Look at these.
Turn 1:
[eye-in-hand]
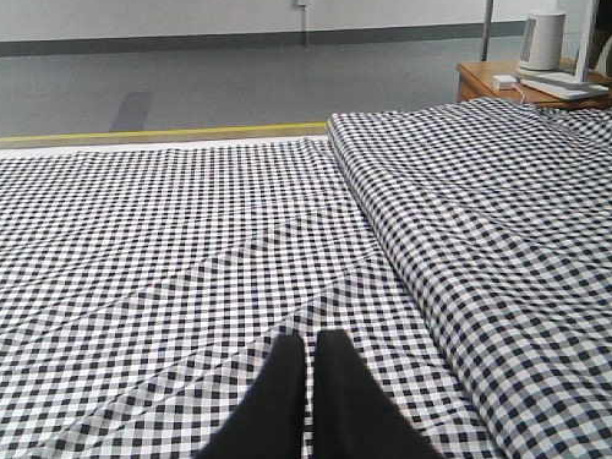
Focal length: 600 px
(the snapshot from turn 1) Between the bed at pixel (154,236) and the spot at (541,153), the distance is 72 cm.
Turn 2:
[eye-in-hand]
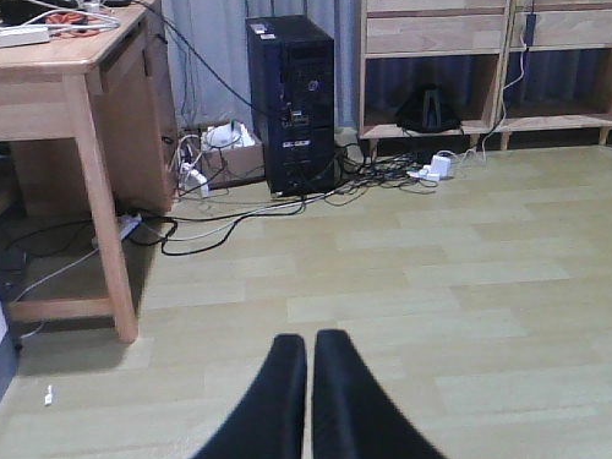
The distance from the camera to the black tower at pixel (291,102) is 217 cm.
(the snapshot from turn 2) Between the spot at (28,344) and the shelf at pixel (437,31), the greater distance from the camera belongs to the shelf at pixel (437,31).
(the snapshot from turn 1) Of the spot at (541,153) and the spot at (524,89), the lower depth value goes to the spot at (541,153).
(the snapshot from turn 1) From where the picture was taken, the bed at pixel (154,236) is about 107 cm away.
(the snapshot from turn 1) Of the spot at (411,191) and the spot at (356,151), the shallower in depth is the spot at (411,191).
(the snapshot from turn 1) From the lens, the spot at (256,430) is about 8 cm away.
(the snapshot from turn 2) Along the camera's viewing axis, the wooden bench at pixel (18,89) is 126 cm out.
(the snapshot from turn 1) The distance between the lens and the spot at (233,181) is 127 cm.
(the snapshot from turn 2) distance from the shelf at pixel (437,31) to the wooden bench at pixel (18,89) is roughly 167 cm
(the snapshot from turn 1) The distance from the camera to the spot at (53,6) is 450 cm.
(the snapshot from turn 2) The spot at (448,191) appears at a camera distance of 235 cm.
